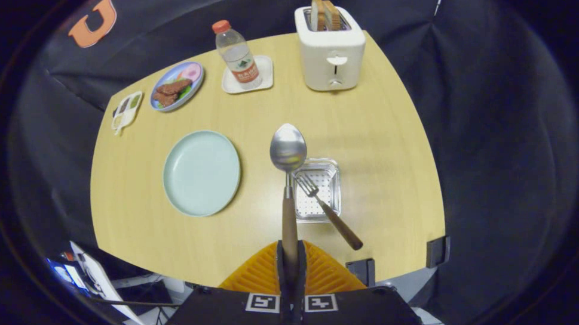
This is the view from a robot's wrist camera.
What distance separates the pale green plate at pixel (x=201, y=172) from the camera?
387 mm

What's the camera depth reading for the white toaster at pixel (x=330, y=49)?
270 mm

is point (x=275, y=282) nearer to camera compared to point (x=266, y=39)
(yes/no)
yes

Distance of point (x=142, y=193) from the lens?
395 mm

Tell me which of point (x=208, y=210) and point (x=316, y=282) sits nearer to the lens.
point (x=316, y=282)

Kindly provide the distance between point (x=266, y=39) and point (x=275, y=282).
688 mm

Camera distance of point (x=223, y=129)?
420 mm

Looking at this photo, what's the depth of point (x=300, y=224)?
332 mm

